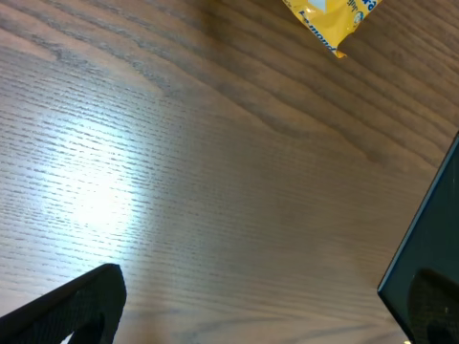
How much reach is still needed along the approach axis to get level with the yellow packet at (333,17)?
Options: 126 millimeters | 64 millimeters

126 millimeters

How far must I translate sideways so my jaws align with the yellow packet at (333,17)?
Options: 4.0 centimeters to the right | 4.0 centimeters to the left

4.0 centimeters to the right

